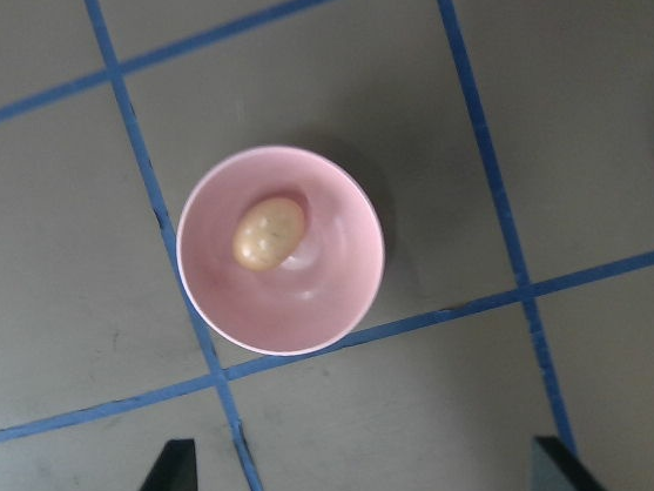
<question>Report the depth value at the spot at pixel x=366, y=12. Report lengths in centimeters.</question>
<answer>37.9 cm.</answer>
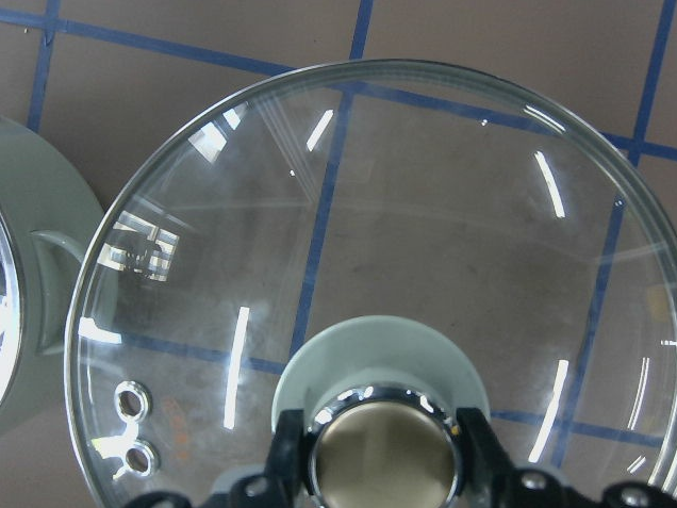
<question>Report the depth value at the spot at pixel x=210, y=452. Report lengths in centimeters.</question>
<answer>21.5 cm.</answer>
